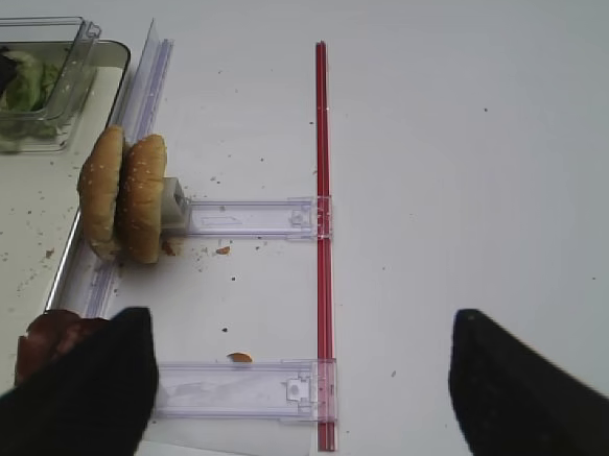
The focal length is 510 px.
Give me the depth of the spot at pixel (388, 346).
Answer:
Maybe 13.8 in.
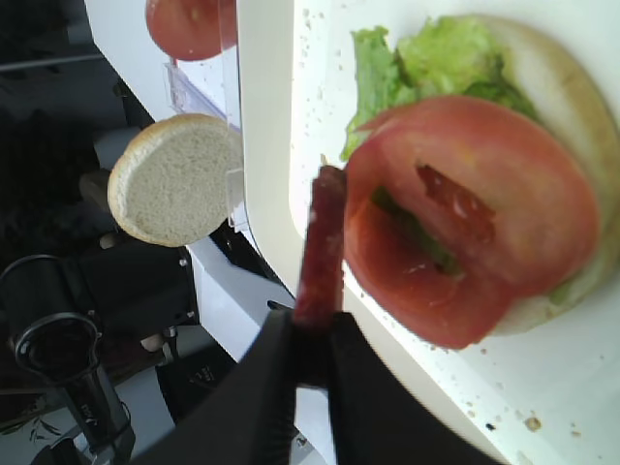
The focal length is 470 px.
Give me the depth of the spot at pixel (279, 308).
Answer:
Maybe 17.9 in.
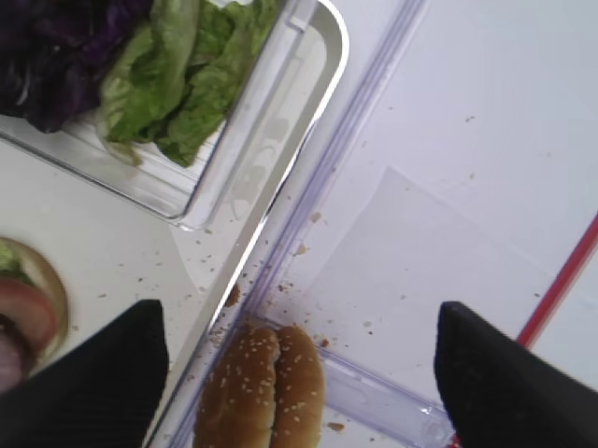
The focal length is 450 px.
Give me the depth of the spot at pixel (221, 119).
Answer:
Maybe 10.4 in.
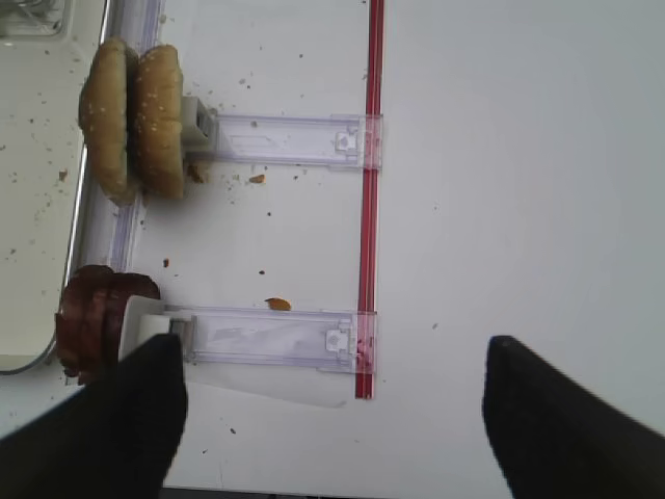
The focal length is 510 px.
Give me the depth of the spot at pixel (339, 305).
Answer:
Maybe 13.0 in.
